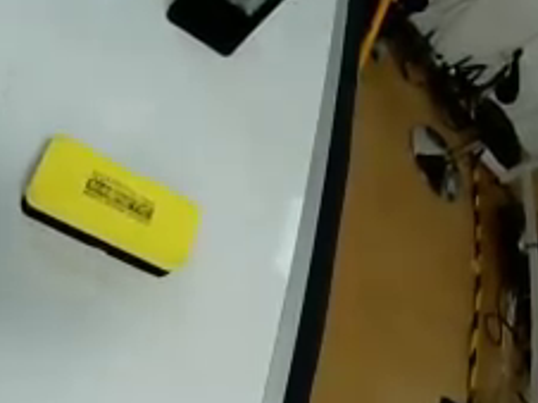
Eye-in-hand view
What's the camera's distance to the yellow eraser seen at (82, 194) in mm? Answer: The image puts the yellow eraser seen at (82, 194) at a depth of 293 mm.
Need to know how long the yellow eraser seen at (82, 194) is before moving on. In mm, please. Answer: Judging from the image, the yellow eraser seen at (82, 194) is about 107 mm long.
